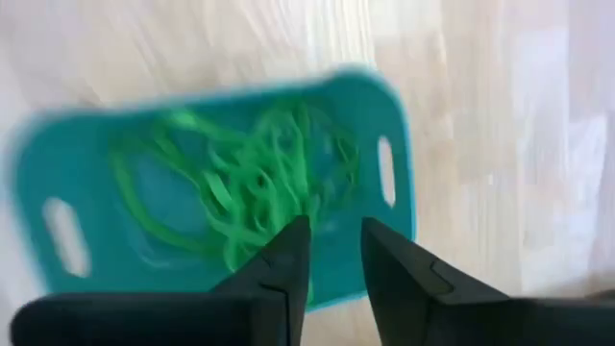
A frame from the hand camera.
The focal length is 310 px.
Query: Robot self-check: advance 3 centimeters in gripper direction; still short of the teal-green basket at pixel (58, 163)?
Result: Yes.
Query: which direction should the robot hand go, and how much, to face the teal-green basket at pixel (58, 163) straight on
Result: 14.4 centimeters to the left; 0.4 centimeters up.
